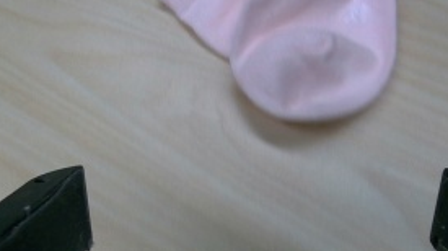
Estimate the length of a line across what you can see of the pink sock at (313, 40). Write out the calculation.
Physical size ≈ 9.3 cm
Opposite edges: (204, 40), (395, 40)
Apparent size = 395 − 204 = 191 px
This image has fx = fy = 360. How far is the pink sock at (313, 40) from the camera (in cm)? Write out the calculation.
Depth = focal length × physical size ÷ apparent size = 360 × 9.3 ÷ 191 = 17.5 cm
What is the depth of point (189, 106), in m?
0.165
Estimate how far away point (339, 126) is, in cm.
15.9
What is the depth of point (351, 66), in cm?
16.8
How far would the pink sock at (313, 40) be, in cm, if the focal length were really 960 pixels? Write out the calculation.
Depth = focal length × physical size ÷ apparent size = 960 × 9.3 ÷ 191 = 46.7 cm
